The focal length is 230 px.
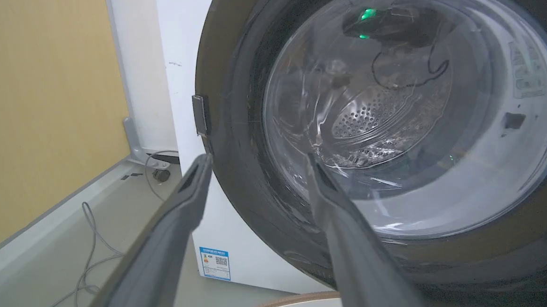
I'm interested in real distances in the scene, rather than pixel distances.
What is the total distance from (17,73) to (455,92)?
0.986 metres

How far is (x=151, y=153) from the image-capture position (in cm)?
106.6

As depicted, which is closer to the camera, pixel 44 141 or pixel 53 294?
pixel 53 294

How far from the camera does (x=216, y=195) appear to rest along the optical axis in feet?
1.420

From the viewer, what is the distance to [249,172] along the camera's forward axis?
371 millimetres

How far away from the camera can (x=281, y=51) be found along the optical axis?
31.3cm

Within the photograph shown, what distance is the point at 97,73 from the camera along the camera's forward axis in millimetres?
780

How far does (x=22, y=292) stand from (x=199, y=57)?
2.549 ft

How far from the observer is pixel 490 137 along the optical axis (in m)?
0.335

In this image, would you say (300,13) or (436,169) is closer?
(300,13)

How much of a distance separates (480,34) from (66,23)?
1.014 meters

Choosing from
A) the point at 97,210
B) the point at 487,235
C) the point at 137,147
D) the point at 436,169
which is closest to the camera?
the point at 487,235

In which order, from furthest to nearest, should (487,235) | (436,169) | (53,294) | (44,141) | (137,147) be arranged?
(137,147), (44,141), (53,294), (436,169), (487,235)

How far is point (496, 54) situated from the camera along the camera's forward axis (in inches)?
11.18

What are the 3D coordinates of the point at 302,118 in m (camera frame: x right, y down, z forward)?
(0.046, -0.058, 0.378)

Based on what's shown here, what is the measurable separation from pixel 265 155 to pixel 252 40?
17.3cm

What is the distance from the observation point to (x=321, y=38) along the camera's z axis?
311 millimetres

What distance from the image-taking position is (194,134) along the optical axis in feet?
1.234

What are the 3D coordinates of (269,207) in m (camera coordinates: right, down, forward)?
(-0.008, 0.092, 0.390)

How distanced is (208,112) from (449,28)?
1.086ft

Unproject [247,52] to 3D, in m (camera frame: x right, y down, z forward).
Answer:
(-0.035, -0.133, 0.296)

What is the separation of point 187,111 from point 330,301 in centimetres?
42.5

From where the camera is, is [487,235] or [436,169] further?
[436,169]
